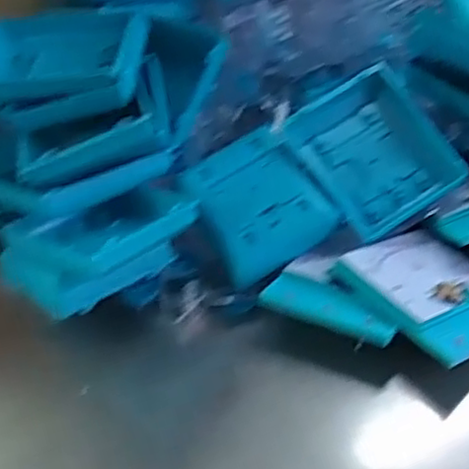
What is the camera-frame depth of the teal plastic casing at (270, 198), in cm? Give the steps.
Edge pixels: (222, 148), (291, 260)
Physical size across the line of sight ≈ 9.9 cm
Size in pixels = √((291 - 222)² + (260 - 148)²) = 132 px
Focal length ≈ 690 px
Depth = focal length × physical size / size in pixels = 690 × 9.9 / 132 = 51.8 cm
